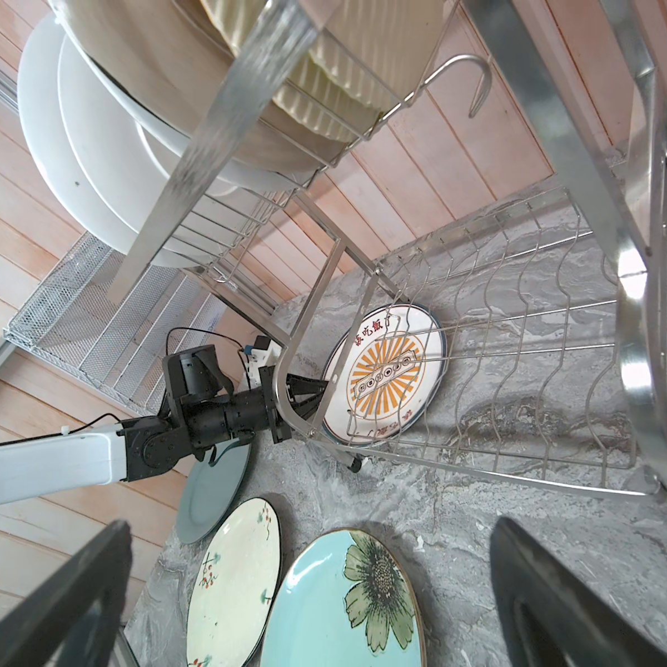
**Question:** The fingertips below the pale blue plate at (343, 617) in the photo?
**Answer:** No.

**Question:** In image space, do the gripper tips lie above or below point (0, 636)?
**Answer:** Above.

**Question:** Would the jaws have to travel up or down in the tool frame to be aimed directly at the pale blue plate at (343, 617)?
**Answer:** Down.

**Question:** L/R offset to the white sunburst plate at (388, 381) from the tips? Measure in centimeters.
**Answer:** Right by 10 centimeters.

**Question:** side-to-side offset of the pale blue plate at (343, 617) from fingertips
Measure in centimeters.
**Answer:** Right by 3 centimeters.

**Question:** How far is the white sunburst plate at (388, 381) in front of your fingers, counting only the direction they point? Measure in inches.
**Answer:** 14 inches.

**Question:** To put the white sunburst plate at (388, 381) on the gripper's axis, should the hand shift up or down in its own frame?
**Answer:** Down.

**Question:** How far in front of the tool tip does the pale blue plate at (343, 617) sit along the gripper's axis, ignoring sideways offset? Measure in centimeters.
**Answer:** 14 centimeters.

